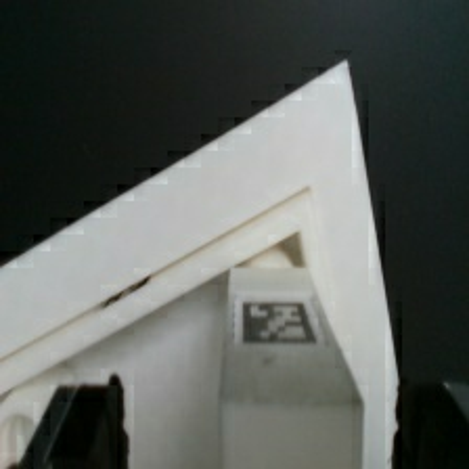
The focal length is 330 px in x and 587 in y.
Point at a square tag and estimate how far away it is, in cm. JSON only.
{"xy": [277, 321], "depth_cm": 10.0}
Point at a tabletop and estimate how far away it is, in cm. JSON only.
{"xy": [147, 88], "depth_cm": 14.4}
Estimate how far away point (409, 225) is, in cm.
14.6
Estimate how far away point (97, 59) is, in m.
0.144
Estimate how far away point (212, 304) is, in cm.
15.2
